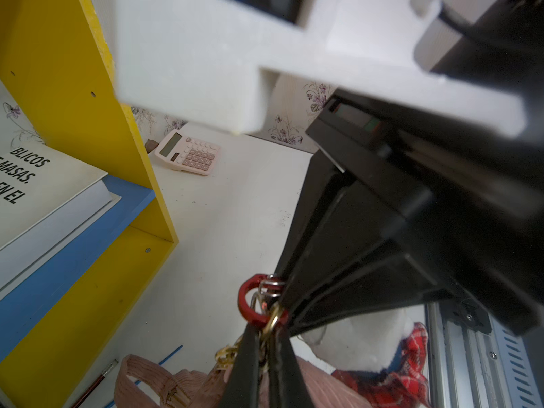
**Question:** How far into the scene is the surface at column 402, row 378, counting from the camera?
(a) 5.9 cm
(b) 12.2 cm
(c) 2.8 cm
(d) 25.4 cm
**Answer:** b

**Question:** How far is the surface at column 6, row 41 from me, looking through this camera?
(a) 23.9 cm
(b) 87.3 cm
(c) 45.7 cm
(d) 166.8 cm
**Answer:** a

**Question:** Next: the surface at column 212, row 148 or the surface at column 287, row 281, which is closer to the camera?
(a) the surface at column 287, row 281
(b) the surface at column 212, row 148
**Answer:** a

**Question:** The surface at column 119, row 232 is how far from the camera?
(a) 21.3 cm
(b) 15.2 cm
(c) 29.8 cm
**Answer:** c

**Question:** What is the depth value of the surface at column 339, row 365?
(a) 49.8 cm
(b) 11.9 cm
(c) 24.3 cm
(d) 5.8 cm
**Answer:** b

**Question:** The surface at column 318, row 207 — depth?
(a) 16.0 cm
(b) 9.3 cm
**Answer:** b

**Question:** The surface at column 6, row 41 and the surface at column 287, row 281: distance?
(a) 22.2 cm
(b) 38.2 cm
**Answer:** b

